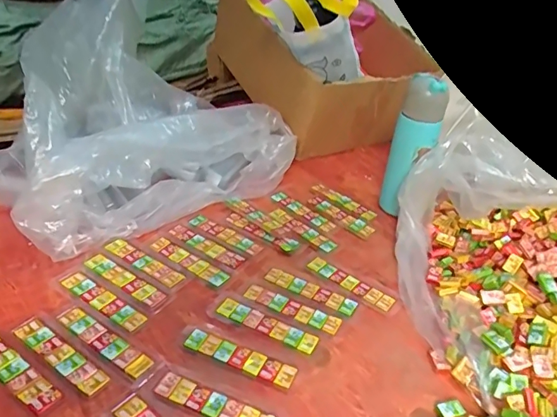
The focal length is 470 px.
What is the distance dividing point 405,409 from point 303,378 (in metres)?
0.10

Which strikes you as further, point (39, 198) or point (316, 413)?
point (39, 198)

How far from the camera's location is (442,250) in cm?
66.6

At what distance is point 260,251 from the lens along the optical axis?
647 millimetres

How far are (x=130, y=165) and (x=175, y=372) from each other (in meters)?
0.28

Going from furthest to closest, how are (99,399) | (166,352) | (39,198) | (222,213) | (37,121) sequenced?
(222,213), (37,121), (39,198), (166,352), (99,399)

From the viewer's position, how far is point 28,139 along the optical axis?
61.3 centimetres

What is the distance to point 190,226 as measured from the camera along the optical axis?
2.237 ft

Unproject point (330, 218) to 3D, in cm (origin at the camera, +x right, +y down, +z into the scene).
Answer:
(8.0, 1.6, 73.1)

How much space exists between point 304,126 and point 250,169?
5.56 inches

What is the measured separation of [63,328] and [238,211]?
298mm

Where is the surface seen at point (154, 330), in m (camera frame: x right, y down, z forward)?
(-0.134, 0.132, 0.511)

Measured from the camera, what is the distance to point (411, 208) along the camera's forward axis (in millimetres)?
679

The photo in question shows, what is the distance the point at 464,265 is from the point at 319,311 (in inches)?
8.53

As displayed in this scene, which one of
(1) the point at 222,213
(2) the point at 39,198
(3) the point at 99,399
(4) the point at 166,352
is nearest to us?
(3) the point at 99,399

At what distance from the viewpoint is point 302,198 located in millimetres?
790

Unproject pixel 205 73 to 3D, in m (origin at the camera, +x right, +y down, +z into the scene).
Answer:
(-0.180, -0.334, 1.168)

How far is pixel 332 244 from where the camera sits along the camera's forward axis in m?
0.68

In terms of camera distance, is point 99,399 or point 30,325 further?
point 30,325

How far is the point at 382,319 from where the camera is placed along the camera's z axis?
564 millimetres

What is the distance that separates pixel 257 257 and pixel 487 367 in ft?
0.99

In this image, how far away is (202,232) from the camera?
66.8 centimetres
